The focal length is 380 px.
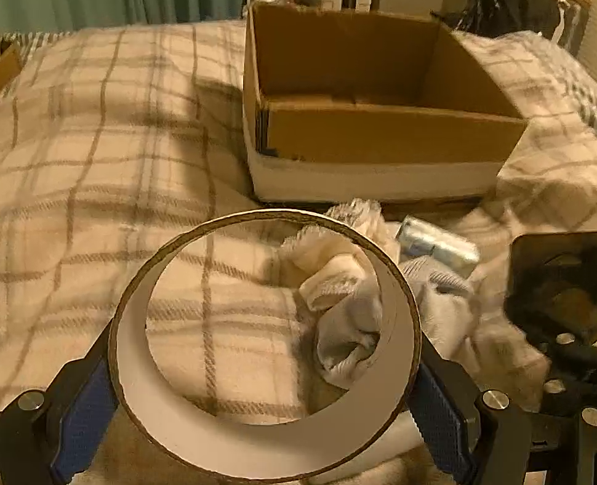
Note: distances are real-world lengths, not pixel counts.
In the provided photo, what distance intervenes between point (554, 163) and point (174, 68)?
16.00 inches

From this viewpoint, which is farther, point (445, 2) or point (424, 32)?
point (445, 2)

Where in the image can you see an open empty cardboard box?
(375, 135)

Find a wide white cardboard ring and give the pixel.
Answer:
[178,409]

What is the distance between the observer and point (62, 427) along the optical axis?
5.8 cm

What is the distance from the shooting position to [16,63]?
1.326ft

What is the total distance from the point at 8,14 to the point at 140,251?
3.745 feet

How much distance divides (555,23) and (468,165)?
1.45 metres

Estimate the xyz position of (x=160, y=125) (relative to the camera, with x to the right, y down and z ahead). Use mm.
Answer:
(-118, -100, 300)

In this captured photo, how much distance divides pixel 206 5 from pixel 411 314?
244.1cm

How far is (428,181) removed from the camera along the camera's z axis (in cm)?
29.2

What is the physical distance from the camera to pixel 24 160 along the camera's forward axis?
0.24 meters

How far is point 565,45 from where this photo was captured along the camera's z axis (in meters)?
1.72

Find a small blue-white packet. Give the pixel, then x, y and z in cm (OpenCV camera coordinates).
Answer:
(440,243), at (8.5, 0.1, 21.5)

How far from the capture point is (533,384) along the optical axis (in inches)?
7.02

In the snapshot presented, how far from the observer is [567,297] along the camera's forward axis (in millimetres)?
147

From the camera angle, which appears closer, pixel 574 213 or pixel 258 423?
pixel 258 423

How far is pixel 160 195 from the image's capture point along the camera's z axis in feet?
0.78

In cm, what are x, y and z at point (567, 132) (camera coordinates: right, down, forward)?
(32.4, -12.4, 35.2)

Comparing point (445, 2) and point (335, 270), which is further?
point (445, 2)
